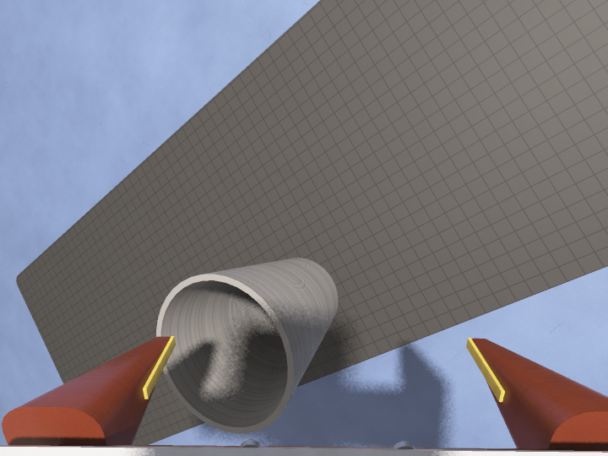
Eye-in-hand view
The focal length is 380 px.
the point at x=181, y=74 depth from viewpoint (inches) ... 11
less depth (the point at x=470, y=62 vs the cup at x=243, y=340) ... point at x=470, y=62
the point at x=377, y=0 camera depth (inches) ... 8
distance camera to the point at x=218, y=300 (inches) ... 9
